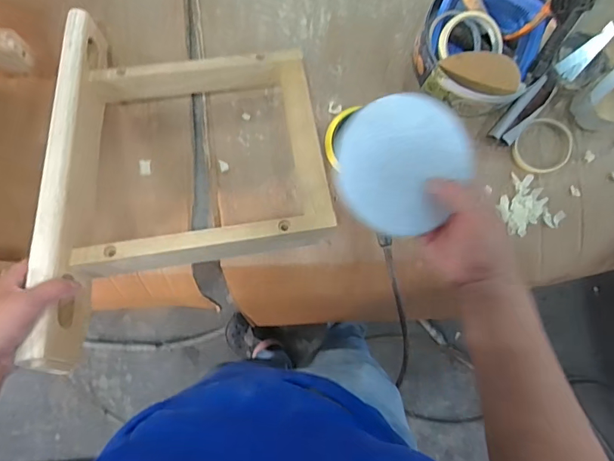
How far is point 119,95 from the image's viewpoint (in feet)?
1.981

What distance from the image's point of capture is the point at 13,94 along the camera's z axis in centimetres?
65.3

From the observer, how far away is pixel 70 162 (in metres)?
0.510

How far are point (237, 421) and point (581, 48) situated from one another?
72.2 centimetres

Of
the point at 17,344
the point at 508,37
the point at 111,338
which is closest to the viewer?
the point at 17,344

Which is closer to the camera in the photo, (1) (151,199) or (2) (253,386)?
(2) (253,386)

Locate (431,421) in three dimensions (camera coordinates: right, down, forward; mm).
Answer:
(358, 547, 1233)

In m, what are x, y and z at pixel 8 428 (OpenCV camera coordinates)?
(-0.868, 0.575, 1.299)

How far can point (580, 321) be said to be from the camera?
1286 millimetres

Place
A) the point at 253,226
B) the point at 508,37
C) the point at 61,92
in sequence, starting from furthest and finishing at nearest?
the point at 508,37, the point at 61,92, the point at 253,226

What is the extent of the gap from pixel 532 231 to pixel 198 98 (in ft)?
1.843

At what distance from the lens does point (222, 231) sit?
490 millimetres

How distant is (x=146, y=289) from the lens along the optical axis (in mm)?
694

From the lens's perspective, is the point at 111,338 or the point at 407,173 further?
the point at 111,338

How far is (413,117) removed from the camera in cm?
36.3

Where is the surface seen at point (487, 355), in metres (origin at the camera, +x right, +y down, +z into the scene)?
(0.157, 0.108, 0.370)

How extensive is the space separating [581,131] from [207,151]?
59.8cm

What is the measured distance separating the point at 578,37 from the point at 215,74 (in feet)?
1.874

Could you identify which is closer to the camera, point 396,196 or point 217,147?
point 396,196

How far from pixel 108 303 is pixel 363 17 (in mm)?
617

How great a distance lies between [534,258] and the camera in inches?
26.18

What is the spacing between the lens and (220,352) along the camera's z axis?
4.257 ft

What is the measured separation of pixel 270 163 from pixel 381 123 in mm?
325
